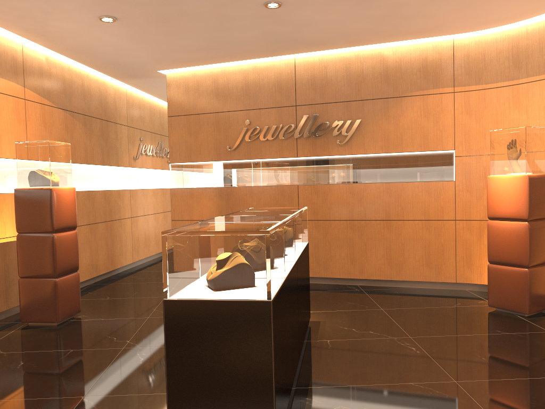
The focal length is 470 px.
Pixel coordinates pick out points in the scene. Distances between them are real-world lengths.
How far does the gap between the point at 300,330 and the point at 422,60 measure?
13.6 ft

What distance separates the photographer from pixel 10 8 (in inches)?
188

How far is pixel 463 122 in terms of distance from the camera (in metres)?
6.11

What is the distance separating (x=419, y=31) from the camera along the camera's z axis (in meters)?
5.86

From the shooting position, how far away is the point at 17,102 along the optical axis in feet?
18.7

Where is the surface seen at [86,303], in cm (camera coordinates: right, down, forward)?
(-239, 128, 607)

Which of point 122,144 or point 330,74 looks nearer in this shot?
point 330,74

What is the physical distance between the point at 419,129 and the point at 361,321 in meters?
2.81

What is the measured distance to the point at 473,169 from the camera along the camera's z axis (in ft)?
20.0

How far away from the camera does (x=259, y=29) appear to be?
5.61 meters

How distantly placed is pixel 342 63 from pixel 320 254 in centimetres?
272

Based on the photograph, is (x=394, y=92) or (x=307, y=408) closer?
(x=307, y=408)

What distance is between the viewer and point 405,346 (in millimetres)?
4185

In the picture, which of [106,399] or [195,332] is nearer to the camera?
[195,332]

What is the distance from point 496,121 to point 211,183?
410cm

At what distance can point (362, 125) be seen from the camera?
21.5ft

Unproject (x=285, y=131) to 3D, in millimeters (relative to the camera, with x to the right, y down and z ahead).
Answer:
(182, -1067, 6884)

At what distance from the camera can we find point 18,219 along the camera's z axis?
509 centimetres

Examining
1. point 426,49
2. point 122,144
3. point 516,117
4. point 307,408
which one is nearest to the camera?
point 307,408

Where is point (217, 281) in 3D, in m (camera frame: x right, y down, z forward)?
(-0.30, 0.42, 2.54)

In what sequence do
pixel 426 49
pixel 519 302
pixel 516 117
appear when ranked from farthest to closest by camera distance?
1. pixel 426 49
2. pixel 516 117
3. pixel 519 302

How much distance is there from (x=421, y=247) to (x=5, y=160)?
5.30m

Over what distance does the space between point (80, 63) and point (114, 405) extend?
531 centimetres
